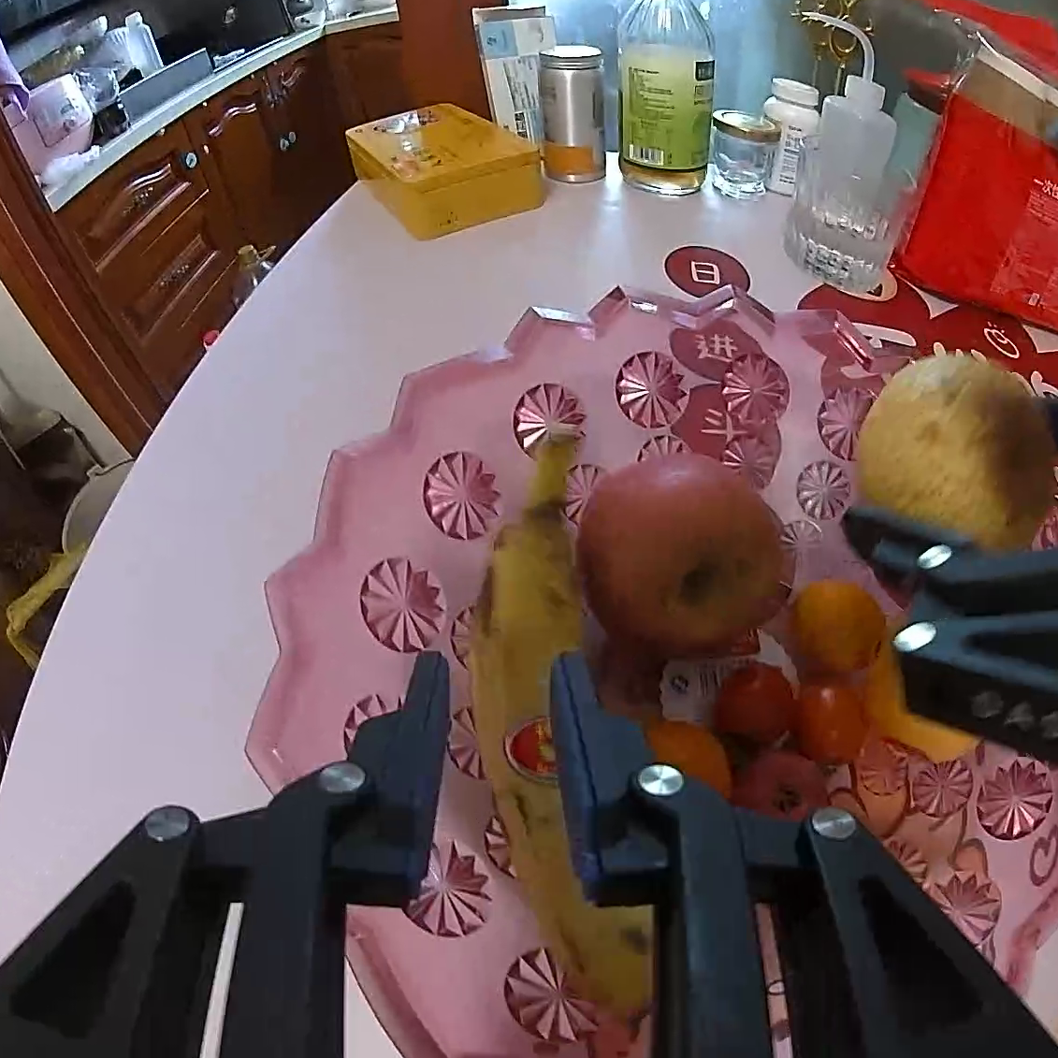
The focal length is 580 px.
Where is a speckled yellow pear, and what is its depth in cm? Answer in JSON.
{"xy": [956, 454], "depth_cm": 10.9}
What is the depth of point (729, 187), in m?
0.368
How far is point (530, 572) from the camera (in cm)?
15.7
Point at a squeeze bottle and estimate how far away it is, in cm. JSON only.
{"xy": [858, 117], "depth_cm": 26.8}
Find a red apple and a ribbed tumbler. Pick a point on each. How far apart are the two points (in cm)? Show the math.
Red apple: pixel (678, 557), depth ≈ 15.2 cm
Ribbed tumbler: pixel (838, 230), depth ≈ 28.4 cm
Offset in the image plane ≈ 26.3 cm
Depth offset = 28.4 − 15.2 = 13.2 cm
Total distance = √(offset in the image plane² + depth offset²) = √(26.3² + 13.2²) = 29.4 cm
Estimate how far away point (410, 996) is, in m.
0.094
